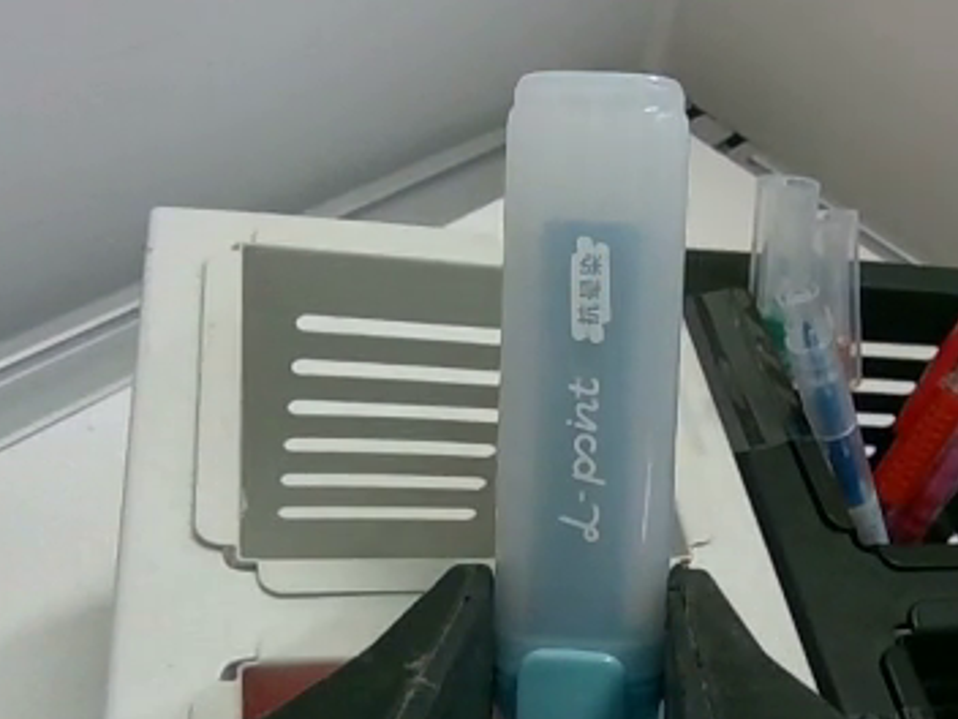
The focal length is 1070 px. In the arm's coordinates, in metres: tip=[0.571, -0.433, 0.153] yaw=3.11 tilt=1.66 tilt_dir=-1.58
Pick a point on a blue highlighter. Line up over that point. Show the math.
Blue highlighter: at (594, 140)
Going straight down, the gripper lands at: (575, 591)
Gap right in the picture ≈ -0.011 m
Gap up in the picture ≈ 0.024 m
Picture right, in the arm's axes = (cos(yaw), sin(yaw)) = (cos(3.11), sin(3.11)) = (-1.000, 0.032)
Picture up, in the arm's axes = (-sin(yaw), cos(yaw)) = (-0.032, -1.000)
Move = gap right * picture right + gap up * picture up = -0.011 * (-1.000, 0.032) + 0.024 * (-0.032, -1.000) = (0.010, -0.024) m
Target = tip + move = (0.571, -0.433) + (0.010, -0.024) = (0.581, -0.457) m
Distance to move = sqrt(0.010^2 + (-0.024)^2) = 0.026 m
Lined up before the move (within 0.02 m)? 0.026 >= 0.02, so no
